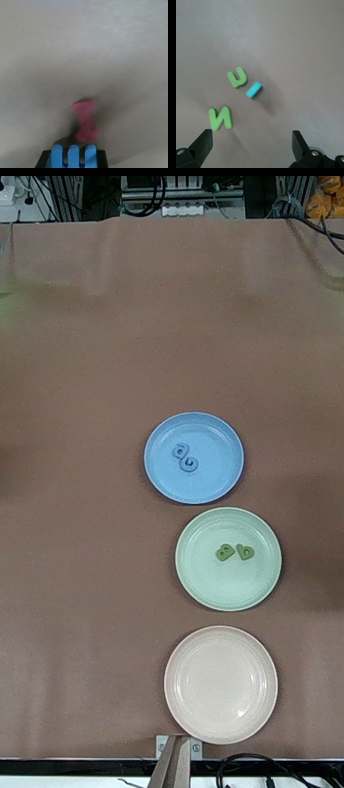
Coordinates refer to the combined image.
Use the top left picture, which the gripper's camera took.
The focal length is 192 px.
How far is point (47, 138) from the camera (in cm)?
16.0
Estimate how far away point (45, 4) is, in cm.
14.3
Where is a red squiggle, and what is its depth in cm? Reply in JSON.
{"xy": [85, 122], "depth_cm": 15.1}
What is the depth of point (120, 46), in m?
0.147
